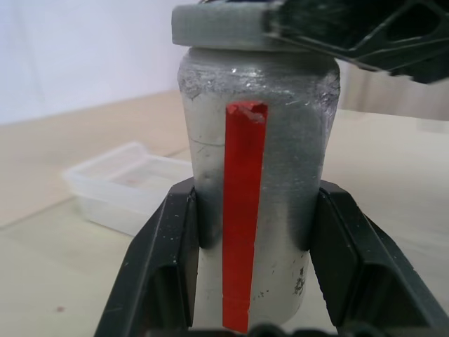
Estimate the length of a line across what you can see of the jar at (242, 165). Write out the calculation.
Real size ≈ 3.6 cm
Edges: (193, 169), (324, 160)
Size in pixels = √((324 − 193)² + (169 − 160)²) = 131 px
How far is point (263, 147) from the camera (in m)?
0.06
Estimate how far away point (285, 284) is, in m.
0.09
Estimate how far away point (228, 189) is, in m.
0.07
